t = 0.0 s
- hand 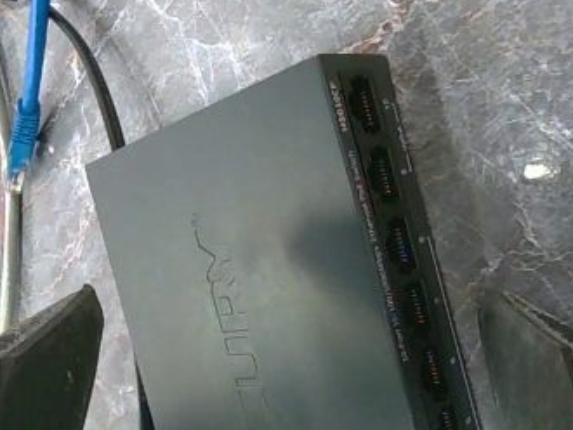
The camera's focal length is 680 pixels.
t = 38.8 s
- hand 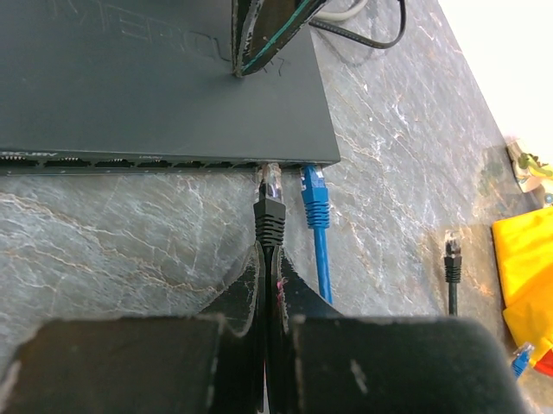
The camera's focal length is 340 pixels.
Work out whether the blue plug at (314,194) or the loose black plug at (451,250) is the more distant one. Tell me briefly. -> The loose black plug, by depth.
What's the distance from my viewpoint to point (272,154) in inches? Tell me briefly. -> Roughly 6 inches.
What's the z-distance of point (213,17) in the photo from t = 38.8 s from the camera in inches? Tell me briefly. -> About 6 inches from the camera.
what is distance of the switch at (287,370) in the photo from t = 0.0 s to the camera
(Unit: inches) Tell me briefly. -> 6 inches.
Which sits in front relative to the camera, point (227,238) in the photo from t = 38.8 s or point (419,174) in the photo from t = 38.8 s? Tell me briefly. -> Point (227,238) in the photo from t = 38.8 s is closest.
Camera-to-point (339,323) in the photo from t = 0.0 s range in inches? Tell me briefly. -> The depth is 6 inches.
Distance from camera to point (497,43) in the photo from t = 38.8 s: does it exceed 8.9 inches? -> Yep.
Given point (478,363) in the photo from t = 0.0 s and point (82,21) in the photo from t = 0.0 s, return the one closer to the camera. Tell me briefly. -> Point (478,363) in the photo from t = 0.0 s is the nearer one.
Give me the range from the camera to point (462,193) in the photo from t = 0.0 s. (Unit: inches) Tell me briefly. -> Its depth is about 6 inches.
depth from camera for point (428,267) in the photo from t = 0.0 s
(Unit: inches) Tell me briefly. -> Depth: 6 inches.
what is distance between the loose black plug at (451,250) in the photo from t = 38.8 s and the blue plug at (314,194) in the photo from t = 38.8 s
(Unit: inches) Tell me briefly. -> Somewhere around 7 inches.
